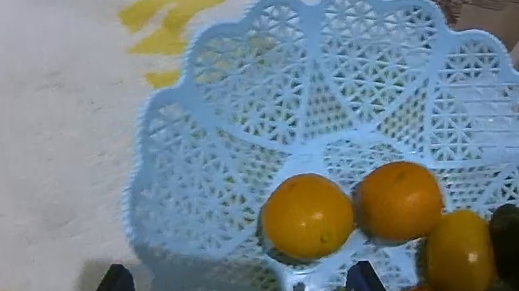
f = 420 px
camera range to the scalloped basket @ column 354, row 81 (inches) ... 8.5
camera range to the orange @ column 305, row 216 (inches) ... 6.4
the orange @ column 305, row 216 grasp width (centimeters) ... 3.6
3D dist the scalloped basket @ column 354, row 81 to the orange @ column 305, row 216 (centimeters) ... 9.0
